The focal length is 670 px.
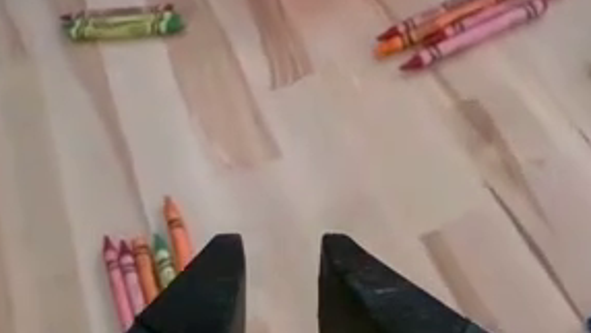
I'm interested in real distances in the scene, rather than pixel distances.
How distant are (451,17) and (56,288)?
28.2 centimetres

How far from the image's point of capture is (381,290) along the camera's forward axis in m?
0.086

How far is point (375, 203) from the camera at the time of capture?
0.361 meters

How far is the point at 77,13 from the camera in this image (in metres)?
0.491

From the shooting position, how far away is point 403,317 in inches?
3.10

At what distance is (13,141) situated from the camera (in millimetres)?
440

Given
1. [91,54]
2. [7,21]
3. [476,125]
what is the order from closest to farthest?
[476,125] < [91,54] < [7,21]

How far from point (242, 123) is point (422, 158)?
0.109 meters

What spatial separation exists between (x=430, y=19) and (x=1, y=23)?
1.086 ft

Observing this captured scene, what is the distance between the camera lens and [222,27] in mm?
456

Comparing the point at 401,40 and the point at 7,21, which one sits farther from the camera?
the point at 7,21

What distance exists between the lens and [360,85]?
1.328 ft

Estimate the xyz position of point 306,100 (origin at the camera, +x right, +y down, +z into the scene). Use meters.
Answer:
(0.006, -0.040, 0.407)

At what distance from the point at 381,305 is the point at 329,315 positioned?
17 mm

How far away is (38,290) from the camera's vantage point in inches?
14.64

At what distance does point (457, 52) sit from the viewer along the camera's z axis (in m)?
0.403

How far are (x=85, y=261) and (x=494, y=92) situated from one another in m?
0.250

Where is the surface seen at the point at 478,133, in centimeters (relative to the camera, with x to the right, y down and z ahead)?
(9.7, -1.8, 37.1)

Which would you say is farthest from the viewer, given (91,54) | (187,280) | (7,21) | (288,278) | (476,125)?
(7,21)

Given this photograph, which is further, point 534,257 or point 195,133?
point 195,133

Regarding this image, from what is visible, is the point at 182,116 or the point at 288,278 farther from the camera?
the point at 182,116

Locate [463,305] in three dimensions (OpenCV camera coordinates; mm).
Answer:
(78, 65, 323)

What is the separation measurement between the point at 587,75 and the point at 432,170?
100 mm
